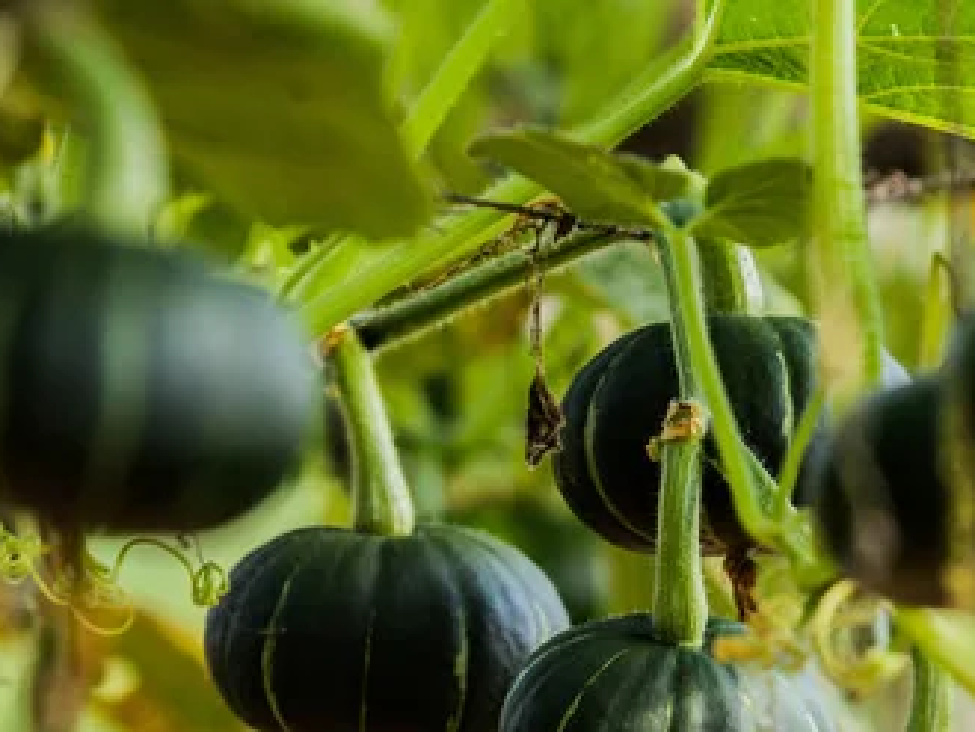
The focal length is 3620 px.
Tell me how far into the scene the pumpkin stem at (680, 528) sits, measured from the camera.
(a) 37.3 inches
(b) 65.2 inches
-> (a)
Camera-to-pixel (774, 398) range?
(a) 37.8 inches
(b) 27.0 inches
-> (a)
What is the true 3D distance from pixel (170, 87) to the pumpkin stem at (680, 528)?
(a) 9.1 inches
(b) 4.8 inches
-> (a)
